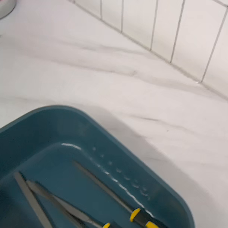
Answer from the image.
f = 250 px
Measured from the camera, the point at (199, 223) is 31 cm away.
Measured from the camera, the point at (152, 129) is 41 cm away.
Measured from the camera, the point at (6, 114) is 43 cm away.
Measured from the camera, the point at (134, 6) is 51 cm away.
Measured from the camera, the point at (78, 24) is 57 cm away.
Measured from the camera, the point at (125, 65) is 50 cm away.
